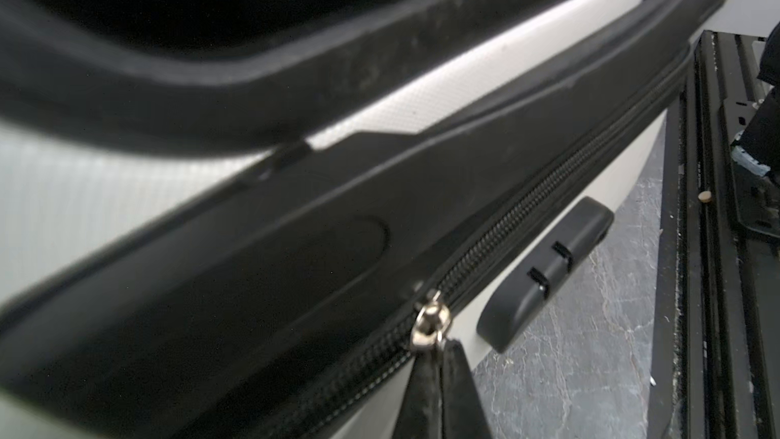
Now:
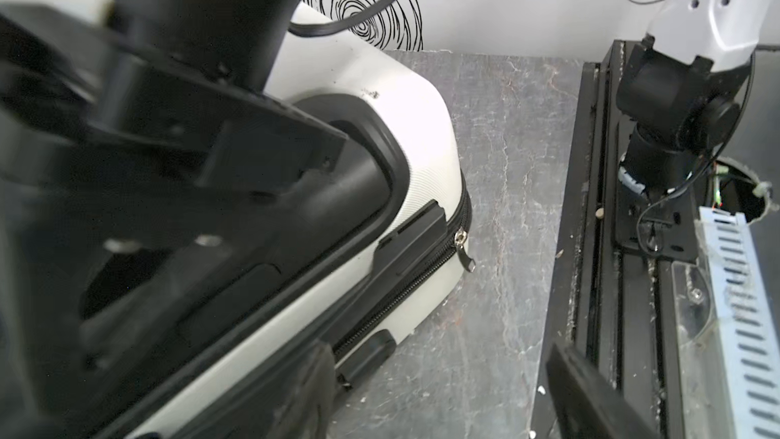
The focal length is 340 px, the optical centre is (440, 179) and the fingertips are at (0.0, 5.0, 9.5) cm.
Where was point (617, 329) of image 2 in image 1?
[745, 322]
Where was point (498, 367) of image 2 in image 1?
[600, 343]
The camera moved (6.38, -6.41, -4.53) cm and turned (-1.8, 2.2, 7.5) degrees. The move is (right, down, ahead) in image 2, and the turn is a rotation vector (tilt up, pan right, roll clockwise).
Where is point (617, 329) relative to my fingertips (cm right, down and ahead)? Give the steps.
Match in image 1: (745, 322)
Lens distortion: small
Without the rotation = (745, 322) rotated by (1.8, -2.2, -7.5) degrees = (734, 267)
Disparity in x = 734 - 617 = 117 px
Pixels from centre = 734 - 440 = 294 px
Depth = (focal length * move right - pixels from centre * move ahead) / disparity = (340 * 6.38 - 294 * (-4.53)) / 117 = (2169.2 - (-1331.82)) / 117 = 3501.02 / 117 = 29.9 cm
Right of the camera ~ 15.6 cm
Down from the camera ~ 12.3 cm
Offset = (right, down, depth) - fingertips = (15.6, 12.3, 29.9) - (0.0, 5.0, 9.5) = (15.6, 7.3, 20.4) cm
Would the fingertips close on that exact spot? no
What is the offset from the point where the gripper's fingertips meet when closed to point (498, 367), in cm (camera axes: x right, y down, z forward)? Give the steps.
Match in image 1: (600, 343)
Lens distortion: small
Without the rotation = (600, 343) rotated by (1.8, -2.2, -7.5) degrees = (601, 307)
Disparity in x = 601 - 498 = 103 px
Pixels from centre = 601 - 440 = 161 px
Depth = (focal length * move right - pixels from centre * move ahead) / disparity = (340 * 6.38 - 161 * (-4.53)) / 103 = (2169.2 - (-729.33)) / 103 = 2898.53 / 103 = 28.1 cm
Right of the camera ~ 4.8 cm
Down from the camera ~ 14.4 cm
Offset = (right, down, depth) - fingertips = (4.8, 14.4, 28.1) - (0.0, 5.0, 9.5) = (4.8, 9.4, 18.6) cm
Would the fingertips close on that exact spot? no
